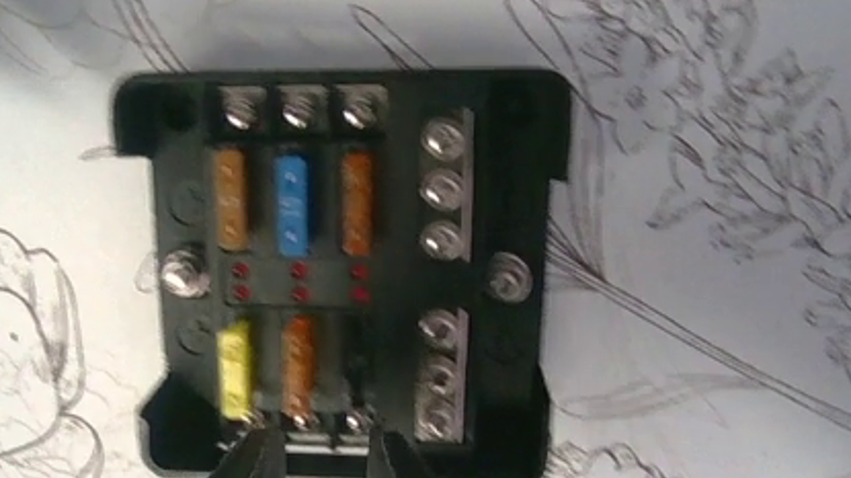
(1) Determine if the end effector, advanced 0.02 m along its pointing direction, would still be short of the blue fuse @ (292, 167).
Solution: yes
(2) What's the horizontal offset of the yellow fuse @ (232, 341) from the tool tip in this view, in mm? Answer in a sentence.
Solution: The side-to-side move that centers the gripper on the yellow fuse @ (232, 341) is 16 mm to the left.
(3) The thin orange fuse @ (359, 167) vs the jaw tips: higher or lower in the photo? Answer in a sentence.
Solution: The thin orange fuse @ (359, 167) is higher in the photo.
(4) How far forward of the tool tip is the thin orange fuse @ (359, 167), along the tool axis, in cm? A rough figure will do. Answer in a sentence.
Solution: The axial distance from the jaws to the thin orange fuse @ (359, 167) is 5 cm.
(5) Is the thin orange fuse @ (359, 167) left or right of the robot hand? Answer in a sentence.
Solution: Relative to the end effector, the thin orange fuse @ (359, 167) falls on the right.
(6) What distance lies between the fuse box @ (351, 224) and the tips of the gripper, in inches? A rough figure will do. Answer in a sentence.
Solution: From the fingertips, the distance to the fuse box @ (351, 224) comes to 2 in.
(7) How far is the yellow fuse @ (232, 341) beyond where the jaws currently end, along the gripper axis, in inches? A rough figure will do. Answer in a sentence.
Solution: Only counting the approach direction, the yellow fuse @ (232, 341) is forward of the fingertip plane by 1 in.
